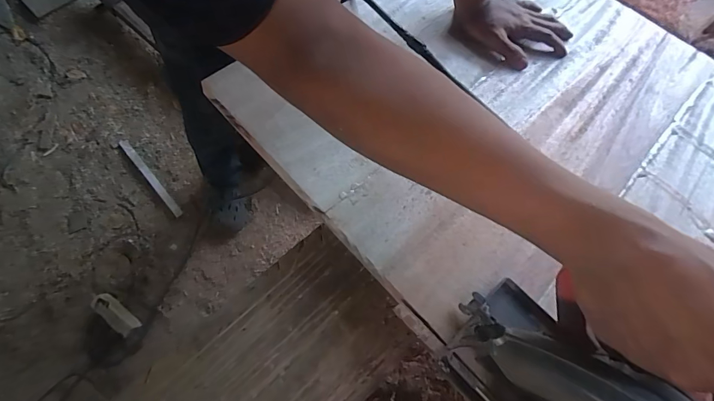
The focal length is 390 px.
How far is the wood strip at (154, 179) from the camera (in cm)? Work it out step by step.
Endpoints: (120, 140), (180, 216)
Real size ~ 33.9 cm
Size in pixels = sqrt((180 - 120)**2 + (216 - 140)**2) = 97 px
Distance from the camera = focal length * real size / size in pixels = 390 * 33.9 / 97 = 136.3 cm
